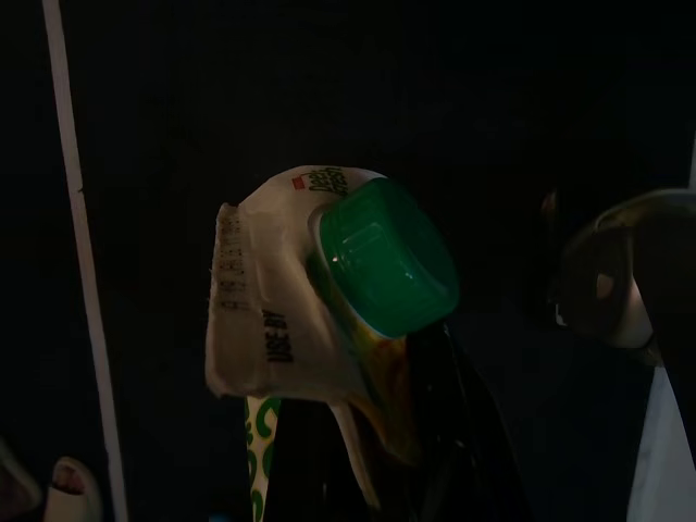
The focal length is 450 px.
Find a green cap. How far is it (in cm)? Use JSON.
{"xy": [387, 256], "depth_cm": 6.4}
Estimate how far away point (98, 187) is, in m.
0.409
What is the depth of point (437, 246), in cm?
7.2
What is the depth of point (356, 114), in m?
0.389
